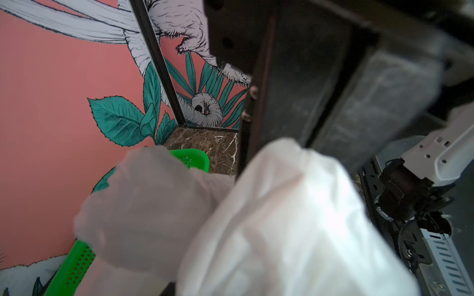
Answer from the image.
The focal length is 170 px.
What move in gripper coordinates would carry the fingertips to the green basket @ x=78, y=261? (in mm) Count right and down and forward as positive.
-314, 264, 137
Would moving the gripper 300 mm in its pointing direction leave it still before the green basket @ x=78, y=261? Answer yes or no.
No.
